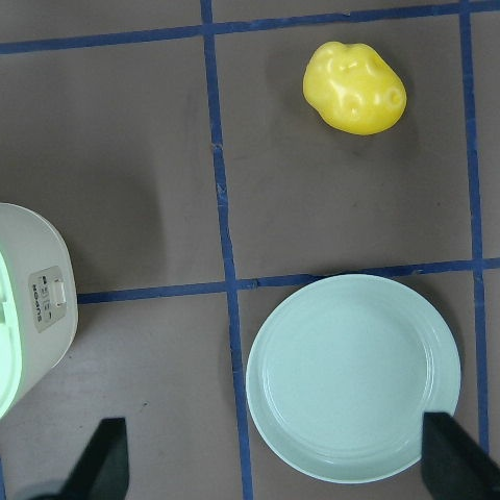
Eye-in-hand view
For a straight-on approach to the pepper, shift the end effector 9 cm right and 17 cm up.
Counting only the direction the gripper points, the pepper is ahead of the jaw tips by 26 cm.
